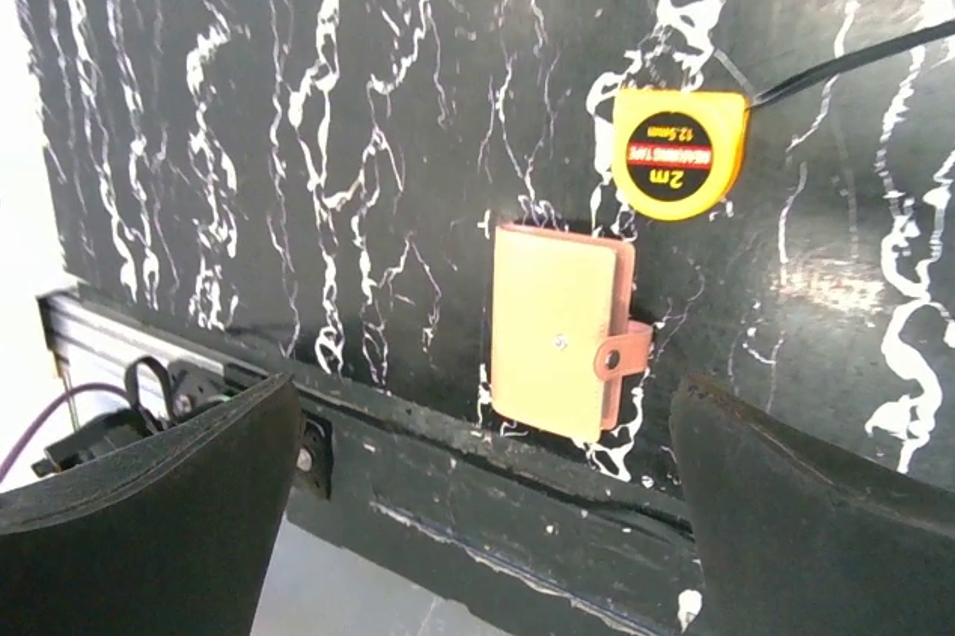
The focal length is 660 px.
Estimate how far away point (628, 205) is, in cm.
32.5
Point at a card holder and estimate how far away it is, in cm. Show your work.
Pixel: (568, 344)
Endpoints: (567, 435), (574, 233)
Apparent span = sqrt((574 - 567)^2 + (435 - 233)^2) = 202 px
True span: about 10.6 cm
Distance from the camera = focal length * true span / apparent span = 660 * 10.6 / 202 = 34.6 cm
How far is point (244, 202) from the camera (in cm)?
48.1
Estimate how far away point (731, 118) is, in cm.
27.3
